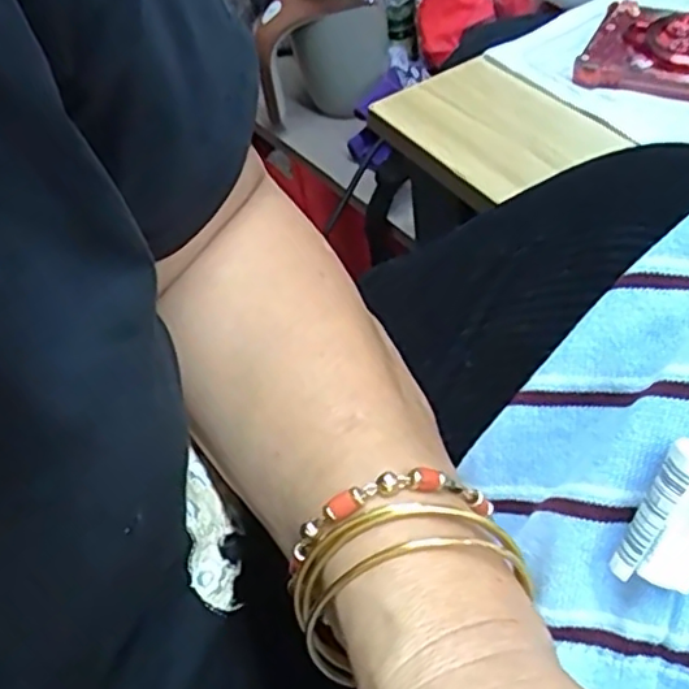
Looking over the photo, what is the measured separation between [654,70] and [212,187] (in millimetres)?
280

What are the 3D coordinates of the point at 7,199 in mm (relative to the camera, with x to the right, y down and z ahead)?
(-73, -31, 178)

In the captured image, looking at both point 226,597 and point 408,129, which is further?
point 408,129

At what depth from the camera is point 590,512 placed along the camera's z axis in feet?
0.63

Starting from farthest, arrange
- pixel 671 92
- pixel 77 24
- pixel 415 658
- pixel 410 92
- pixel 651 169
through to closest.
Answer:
pixel 410 92 → pixel 671 92 → pixel 651 169 → pixel 77 24 → pixel 415 658

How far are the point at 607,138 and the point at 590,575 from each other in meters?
0.28

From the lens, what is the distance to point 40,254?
0.18 meters

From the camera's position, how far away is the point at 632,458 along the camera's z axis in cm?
18.8

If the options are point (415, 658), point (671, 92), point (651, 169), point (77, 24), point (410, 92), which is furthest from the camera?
point (410, 92)

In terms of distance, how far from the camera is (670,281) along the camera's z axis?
0.652 ft

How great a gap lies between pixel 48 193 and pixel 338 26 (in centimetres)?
59.5

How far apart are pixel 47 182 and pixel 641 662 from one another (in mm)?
186

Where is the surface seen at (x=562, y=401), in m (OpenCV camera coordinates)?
(0.062, 0.016, 0.212)

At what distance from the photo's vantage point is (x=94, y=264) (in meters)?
0.20

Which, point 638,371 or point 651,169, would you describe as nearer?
point 638,371

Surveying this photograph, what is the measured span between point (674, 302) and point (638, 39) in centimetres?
29.2

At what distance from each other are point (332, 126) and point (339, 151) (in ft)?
0.08

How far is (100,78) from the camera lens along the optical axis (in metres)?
0.20

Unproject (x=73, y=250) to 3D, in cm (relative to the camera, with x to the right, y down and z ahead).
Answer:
(-6.5, -2.2, 19.3)

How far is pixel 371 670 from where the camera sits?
167 mm

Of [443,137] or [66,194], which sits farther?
[443,137]

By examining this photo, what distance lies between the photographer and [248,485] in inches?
9.29

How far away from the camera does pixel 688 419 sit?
0.595 feet
